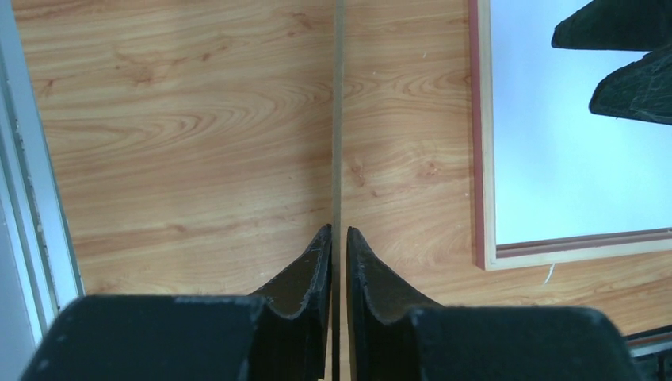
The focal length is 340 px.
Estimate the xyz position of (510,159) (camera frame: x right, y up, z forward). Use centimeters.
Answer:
(21.0, 4.3, 42.6)

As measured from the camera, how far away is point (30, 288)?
0.38 meters

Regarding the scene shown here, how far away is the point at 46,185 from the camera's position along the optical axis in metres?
0.37

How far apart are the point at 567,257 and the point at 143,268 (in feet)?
1.67

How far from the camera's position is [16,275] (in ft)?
1.25

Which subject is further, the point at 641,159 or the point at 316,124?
the point at 641,159

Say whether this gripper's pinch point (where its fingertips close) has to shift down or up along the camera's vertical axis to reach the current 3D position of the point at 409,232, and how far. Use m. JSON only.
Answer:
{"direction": "down", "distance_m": 0.030}

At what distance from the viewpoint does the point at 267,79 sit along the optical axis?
380 mm

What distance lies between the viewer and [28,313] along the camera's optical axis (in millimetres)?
385

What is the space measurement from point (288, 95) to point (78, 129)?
226 mm

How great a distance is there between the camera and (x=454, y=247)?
42.8 cm

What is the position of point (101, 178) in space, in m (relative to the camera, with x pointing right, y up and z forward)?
(-0.261, 0.017, 0.367)

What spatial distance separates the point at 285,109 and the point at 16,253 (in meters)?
0.34

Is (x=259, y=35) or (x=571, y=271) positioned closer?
(x=259, y=35)

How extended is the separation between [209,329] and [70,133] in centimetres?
43.4

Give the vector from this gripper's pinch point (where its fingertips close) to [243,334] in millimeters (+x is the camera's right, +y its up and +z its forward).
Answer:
(-8, 4, -116)

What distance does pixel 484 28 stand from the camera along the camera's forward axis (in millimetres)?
392

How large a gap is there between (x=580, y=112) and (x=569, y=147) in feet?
0.15

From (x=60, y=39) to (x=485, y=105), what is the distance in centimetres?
46.4

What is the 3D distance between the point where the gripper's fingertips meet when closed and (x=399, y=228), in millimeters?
277

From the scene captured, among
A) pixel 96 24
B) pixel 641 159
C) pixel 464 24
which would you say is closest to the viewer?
pixel 96 24

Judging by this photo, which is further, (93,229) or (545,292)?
(545,292)

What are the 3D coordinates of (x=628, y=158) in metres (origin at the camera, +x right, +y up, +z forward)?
(0.375, 0.046, 0.444)

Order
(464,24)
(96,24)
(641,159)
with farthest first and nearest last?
(641,159) → (464,24) → (96,24)

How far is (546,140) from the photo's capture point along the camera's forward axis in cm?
43.0

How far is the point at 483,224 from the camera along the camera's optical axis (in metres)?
0.41

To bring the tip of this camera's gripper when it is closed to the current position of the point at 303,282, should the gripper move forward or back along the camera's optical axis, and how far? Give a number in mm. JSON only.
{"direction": "back", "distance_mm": 63}
